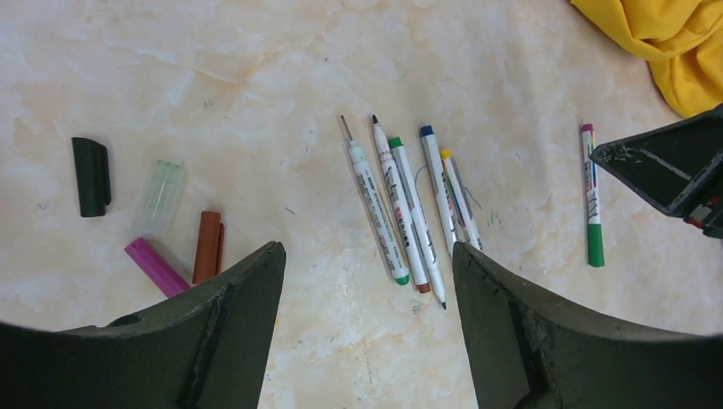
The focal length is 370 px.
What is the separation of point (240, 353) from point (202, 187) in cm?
14.8

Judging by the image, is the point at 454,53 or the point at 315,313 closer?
the point at 315,313

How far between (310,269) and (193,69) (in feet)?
0.476

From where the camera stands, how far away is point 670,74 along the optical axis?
16.29 inches

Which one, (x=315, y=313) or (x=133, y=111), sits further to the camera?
(x=315, y=313)

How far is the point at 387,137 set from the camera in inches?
10.89

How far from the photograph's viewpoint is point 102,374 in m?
0.051

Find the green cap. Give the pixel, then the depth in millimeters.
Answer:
(593,245), 355 millimeters

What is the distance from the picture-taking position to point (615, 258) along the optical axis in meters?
0.378

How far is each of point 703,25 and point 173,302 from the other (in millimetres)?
530

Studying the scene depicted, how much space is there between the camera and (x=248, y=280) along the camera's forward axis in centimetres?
10.5

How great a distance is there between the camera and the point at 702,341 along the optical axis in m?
0.040

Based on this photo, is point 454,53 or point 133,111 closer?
point 133,111

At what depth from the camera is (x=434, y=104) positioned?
29.7 centimetres

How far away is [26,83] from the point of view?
0.190 meters

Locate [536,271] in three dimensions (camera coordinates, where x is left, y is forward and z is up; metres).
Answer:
(-0.152, 0.330, -0.060)

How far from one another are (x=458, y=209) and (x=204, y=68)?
0.208m

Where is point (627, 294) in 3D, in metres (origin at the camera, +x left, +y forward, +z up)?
(-0.273, 0.381, -0.094)
